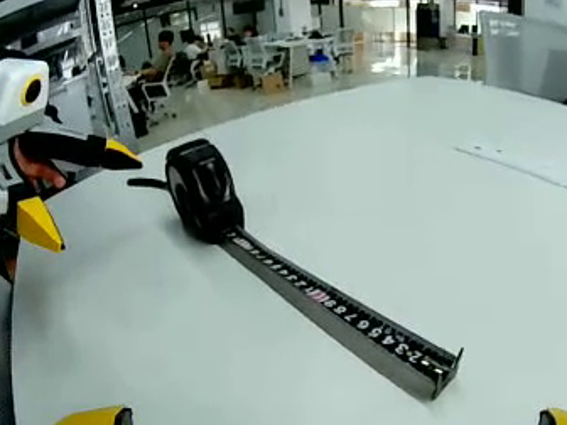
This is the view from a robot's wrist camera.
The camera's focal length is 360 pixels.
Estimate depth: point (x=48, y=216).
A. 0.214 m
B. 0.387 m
A

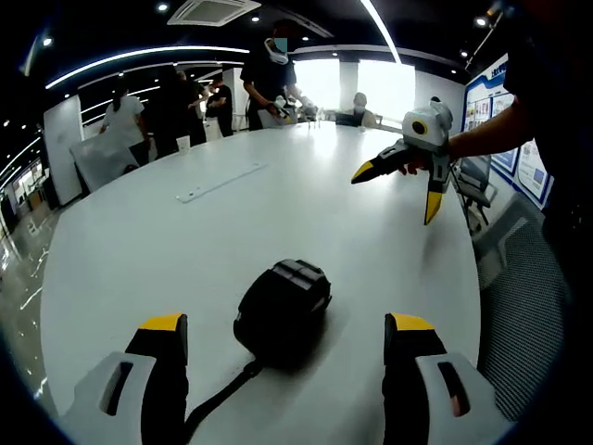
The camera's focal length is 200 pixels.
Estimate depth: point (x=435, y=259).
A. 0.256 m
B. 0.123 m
A

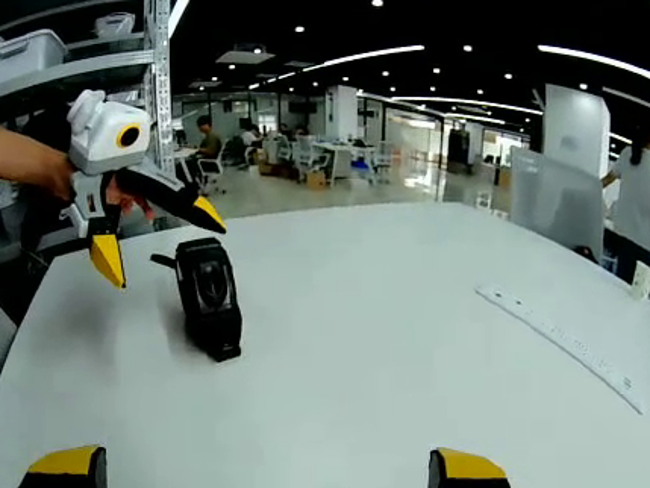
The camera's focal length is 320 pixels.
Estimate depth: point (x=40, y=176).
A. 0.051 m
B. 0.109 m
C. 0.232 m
C

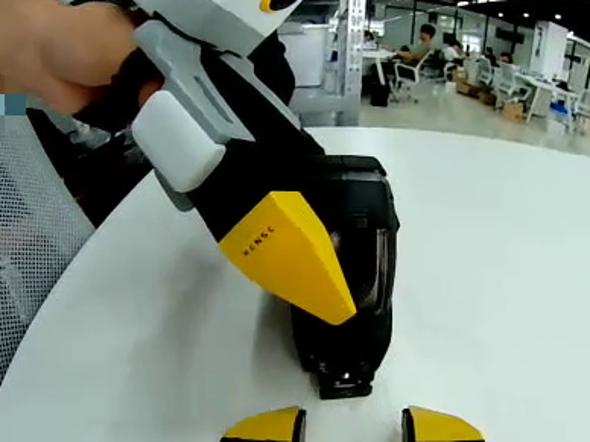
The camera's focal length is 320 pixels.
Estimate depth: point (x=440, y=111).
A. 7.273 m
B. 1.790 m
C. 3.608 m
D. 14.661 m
C

